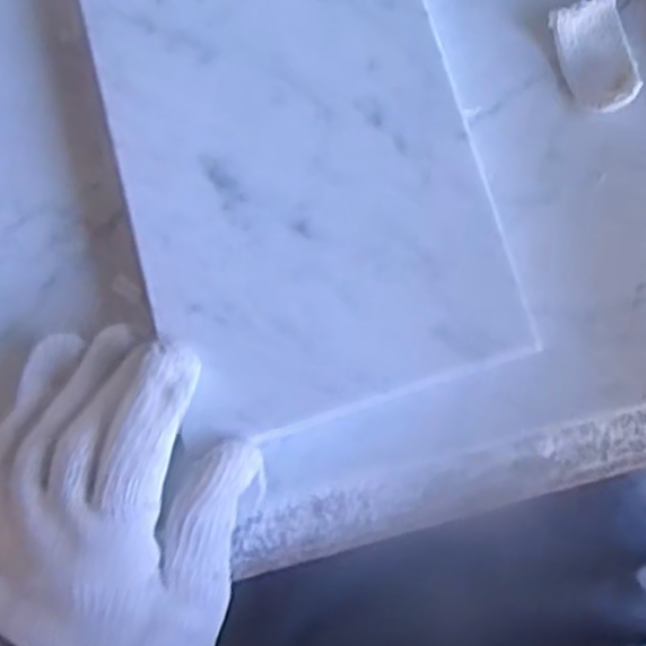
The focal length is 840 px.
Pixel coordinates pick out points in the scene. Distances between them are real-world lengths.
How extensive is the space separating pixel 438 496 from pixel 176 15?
0.249 m

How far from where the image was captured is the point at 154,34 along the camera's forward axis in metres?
0.387

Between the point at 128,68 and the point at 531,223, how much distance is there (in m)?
0.197

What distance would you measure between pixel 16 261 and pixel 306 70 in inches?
6.35

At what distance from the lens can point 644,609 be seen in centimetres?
43.0

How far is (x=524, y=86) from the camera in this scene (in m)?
0.382

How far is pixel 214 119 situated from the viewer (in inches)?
15.00

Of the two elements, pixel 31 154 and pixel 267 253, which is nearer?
pixel 267 253

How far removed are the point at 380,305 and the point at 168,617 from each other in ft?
0.464

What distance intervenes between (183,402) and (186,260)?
0.198ft

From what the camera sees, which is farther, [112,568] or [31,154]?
[31,154]

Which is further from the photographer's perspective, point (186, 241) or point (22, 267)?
point (22, 267)

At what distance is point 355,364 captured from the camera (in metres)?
0.363

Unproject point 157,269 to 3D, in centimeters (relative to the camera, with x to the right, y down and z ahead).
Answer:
(-6.9, -2.5, 38.0)

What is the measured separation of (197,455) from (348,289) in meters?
0.089

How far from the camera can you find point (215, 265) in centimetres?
37.5

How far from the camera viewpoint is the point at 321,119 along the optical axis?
1.219 feet

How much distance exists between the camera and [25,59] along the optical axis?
429mm

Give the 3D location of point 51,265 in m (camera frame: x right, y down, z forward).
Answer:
(-0.122, -0.029, 0.419)

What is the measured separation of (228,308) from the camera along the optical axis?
37.2cm

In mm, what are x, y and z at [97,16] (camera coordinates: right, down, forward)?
(-102, -142, 394)
